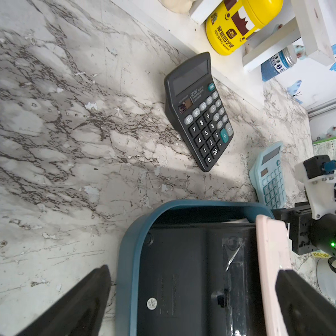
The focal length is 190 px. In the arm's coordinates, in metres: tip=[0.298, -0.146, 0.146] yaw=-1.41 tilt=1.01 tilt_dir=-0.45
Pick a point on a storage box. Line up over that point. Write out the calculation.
Storage box: pixel (124, 262)
Going straight down, the gripper lands at: (131, 263)
Offset right in the picture ≈ 0.008 m, ignoring height (the point only appears left of the landing spot because of the viewpoint)
Offset up in the picture ≈ -0.003 m
Picture right, in the arm's axes = (cos(yaw), sin(yaw)) = (cos(-1.41), sin(-1.41)) = (0.160, -0.987)
Picture up, in the arm's axes = (-sin(yaw), cos(yaw)) = (0.987, 0.160)
Move = offset right · picture right + offset up · picture up = 0.008 · (0.160, -0.987) + (-0.003) · (0.987, 0.160) = (-0.002, -0.008) m
Target = tip + move = (0.298, -0.146) + (-0.002, -0.008) = (0.296, -0.154) m
Distance to move = √((-0.002)² + (-0.008)²) = 0.008 m
Lined up already (within 0.02 m)? 0.008 < 0.02, so yes
